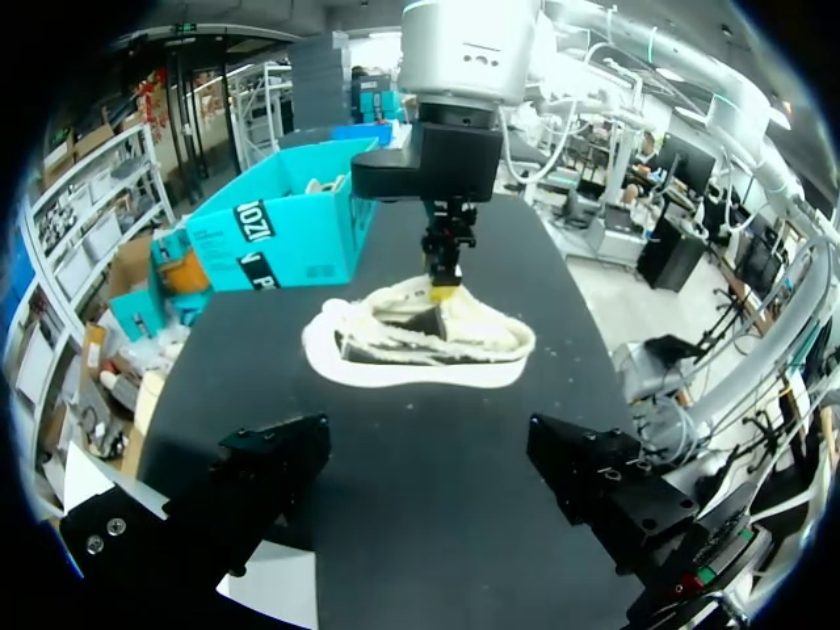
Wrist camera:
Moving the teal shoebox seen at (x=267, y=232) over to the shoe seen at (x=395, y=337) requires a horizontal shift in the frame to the right.
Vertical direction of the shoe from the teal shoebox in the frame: down
